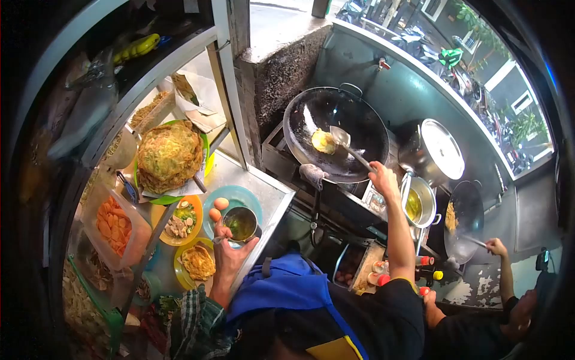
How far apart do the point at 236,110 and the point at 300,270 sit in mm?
470

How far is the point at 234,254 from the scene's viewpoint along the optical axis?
1.310 feet

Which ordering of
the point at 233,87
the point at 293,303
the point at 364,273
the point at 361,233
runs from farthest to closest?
1. the point at 361,233
2. the point at 364,273
3. the point at 233,87
4. the point at 293,303

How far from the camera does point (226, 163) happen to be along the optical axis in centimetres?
69.5

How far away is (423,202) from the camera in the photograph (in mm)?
680

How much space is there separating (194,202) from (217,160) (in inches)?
7.45

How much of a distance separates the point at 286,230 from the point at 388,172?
103.1 centimetres

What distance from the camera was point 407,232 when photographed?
0.385 metres

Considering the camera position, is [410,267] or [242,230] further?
[242,230]

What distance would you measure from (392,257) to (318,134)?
616mm

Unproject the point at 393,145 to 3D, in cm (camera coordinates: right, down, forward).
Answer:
(55.8, -21.6, 86.5)

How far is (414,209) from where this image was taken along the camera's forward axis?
71.5cm

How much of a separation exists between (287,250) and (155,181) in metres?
1.230

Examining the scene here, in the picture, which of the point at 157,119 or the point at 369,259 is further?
the point at 369,259

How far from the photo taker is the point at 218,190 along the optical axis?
629mm

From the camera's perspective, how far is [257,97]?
0.573 m

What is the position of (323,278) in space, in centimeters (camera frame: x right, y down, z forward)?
(6.9, 19.4, 34.5)

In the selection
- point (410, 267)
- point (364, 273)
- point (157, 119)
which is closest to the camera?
point (410, 267)

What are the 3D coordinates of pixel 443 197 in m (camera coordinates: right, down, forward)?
(0.912, 0.072, 0.815)

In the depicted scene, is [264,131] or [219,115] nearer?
[219,115]

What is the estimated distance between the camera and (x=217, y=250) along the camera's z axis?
1.290 feet

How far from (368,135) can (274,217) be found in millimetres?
553

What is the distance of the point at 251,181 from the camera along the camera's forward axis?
0.695 m
